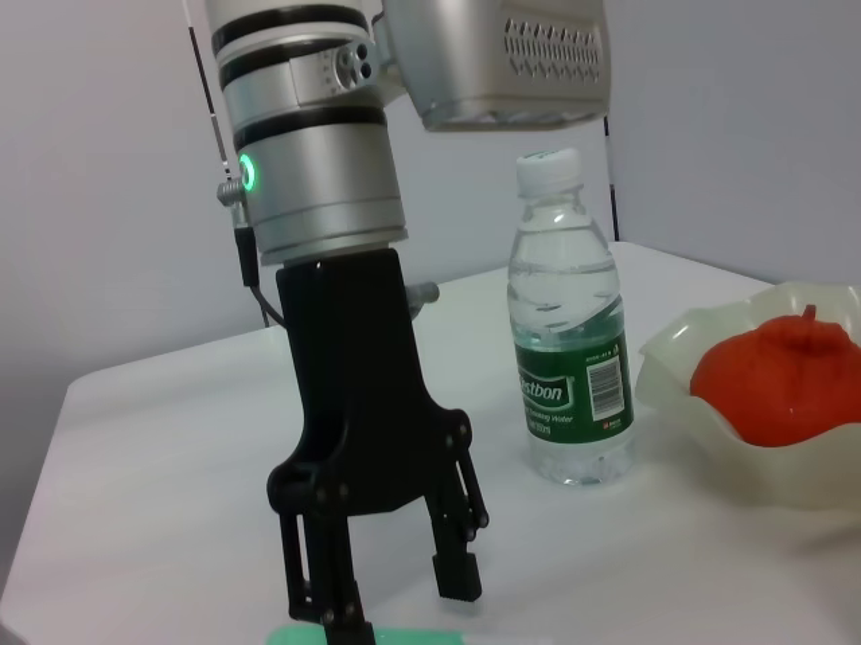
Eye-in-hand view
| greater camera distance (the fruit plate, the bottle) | The fruit plate. |
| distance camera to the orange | 16.6 in. |
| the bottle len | 7.0 in. |
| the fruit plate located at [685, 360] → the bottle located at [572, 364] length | 4.3 in. |
